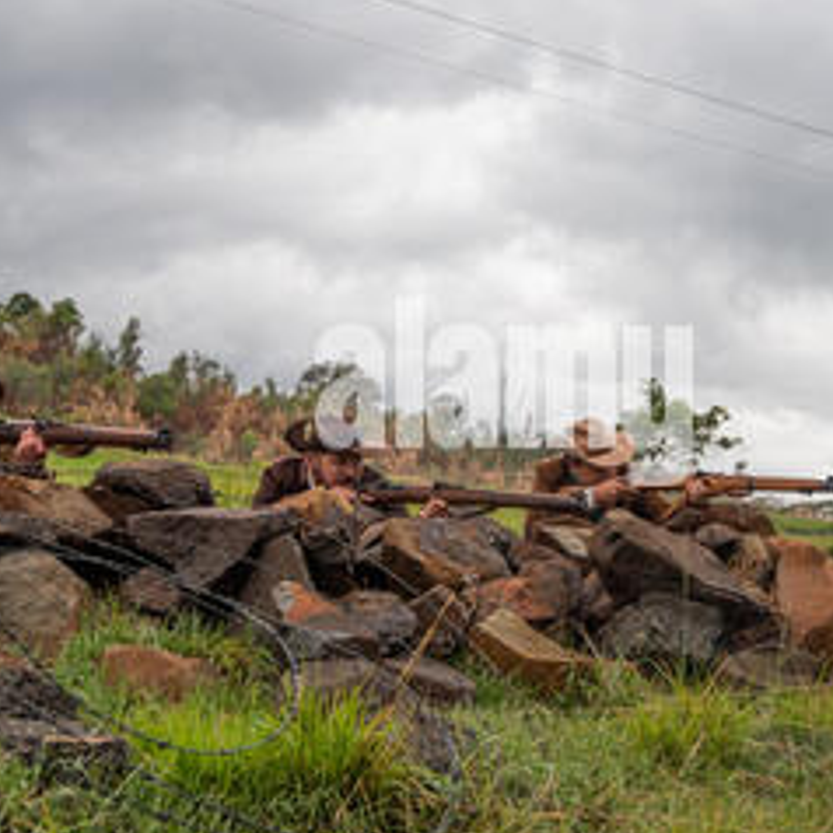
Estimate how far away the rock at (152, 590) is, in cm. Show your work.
Opposite edges: (118, 592), (185, 593)
True span ~ 37.0 cm
Apparent span = sqrt((185 - 118)**2 + (593 - 592)**2) = 67 px
Focal length ~ 960 px
Distance = focal length * true span / apparent span = 960 * 37.0 / 67 = 530.1 cm
